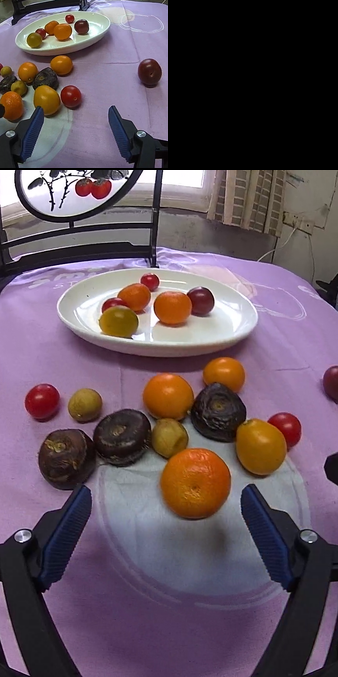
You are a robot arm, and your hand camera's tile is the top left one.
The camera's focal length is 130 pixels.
Operator: When you look at this photo, can you tell me which of the two, the red tomato at 70,95 or the plate at 54,52, is positioned farther away from the camera that took it?
Robot: In terms of distance to the camera, between the red tomato at 70,95 and the plate at 54,52 the larger belongs to the plate.
Operator: Do you know how wide the red tomato at 70,95 is? In mm, please.
Robot: The red tomato at 70,95 has a width of 28 mm.
Operator: If I'm looking through this camera, how far away is the dark plum at 149,71? In mm, please.
Robot: The dark plum at 149,71 sits 170 mm from the camera.
